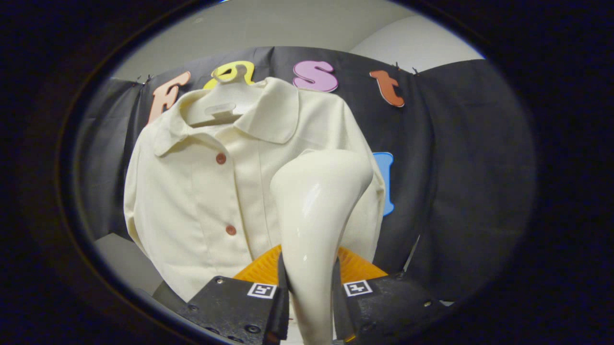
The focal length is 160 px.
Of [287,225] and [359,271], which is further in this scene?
[287,225]

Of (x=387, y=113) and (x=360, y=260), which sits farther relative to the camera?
(x=387, y=113)

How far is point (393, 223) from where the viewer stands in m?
0.572

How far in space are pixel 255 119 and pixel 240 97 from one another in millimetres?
59

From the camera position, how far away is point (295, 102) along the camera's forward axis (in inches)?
7.96

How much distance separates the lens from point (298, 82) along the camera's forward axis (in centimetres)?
51.4

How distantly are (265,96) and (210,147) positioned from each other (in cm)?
10.7

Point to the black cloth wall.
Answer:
(460,167)

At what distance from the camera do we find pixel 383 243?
570mm

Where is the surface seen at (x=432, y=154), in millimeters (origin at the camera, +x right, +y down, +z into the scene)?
(647, -147, 631)

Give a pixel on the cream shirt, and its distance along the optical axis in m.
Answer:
(201, 191), 0.160 m

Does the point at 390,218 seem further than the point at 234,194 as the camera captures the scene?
Yes

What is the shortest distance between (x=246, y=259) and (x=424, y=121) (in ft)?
3.071

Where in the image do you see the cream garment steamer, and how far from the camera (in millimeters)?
(316, 211), 104 millimeters

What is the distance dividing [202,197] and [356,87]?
2.418 feet

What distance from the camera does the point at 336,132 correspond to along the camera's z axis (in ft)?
0.674

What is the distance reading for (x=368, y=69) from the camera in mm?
601

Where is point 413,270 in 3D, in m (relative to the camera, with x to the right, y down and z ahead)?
(0.668, 0.677, 0.676)

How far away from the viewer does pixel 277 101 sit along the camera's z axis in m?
0.191

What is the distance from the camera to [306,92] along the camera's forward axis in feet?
0.705

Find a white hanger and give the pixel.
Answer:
(220,103)
